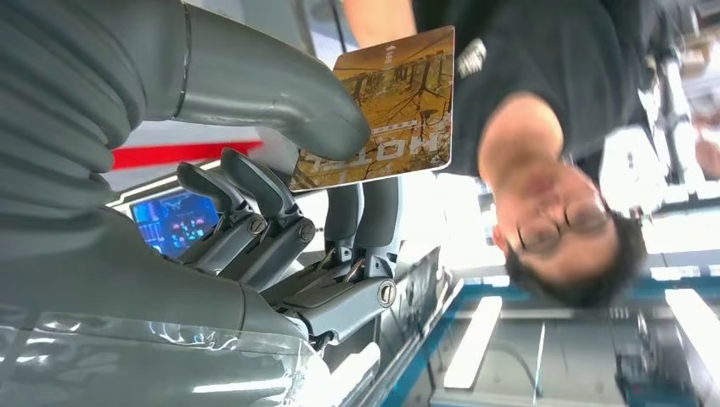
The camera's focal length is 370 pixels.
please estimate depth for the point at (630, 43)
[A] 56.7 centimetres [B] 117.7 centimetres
[A]

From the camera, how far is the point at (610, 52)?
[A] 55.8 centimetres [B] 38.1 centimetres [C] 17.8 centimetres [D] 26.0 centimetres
[A]

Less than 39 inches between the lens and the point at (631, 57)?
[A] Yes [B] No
[A]

